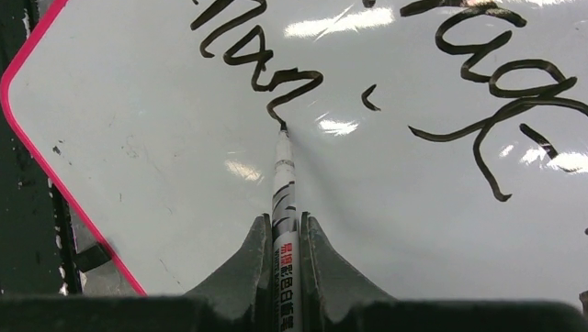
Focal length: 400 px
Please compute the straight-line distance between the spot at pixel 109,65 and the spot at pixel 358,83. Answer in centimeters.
13 cm
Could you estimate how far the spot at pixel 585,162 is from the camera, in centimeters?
15 cm
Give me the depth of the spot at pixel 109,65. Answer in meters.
0.21 m
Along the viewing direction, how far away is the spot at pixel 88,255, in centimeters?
25 cm
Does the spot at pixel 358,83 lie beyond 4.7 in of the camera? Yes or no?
Yes
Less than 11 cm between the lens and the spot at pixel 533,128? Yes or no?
No
